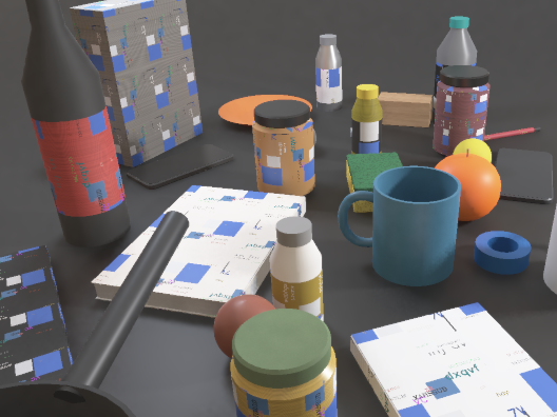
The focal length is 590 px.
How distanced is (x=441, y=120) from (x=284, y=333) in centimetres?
55.8

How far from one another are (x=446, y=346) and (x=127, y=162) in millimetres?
579

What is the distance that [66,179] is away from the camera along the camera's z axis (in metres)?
0.659

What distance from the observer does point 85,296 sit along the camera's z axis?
2.007ft

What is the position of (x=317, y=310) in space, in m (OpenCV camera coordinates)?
(0.034, 0.090, 0.519)

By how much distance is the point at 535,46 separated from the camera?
142.7cm

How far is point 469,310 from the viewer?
1.708 ft

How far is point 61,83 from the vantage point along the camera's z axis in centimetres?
61.2

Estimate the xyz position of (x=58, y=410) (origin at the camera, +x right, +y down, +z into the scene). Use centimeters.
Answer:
(-13.5, 12.5, 37.8)

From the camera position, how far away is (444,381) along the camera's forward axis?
1.465ft

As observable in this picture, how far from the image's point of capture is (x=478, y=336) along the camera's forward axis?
0.489 meters

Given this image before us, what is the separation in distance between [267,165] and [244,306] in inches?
11.66

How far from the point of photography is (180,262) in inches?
24.31

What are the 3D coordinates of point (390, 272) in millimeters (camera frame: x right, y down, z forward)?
(114, 65, 592)

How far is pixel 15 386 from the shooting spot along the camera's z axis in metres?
0.369
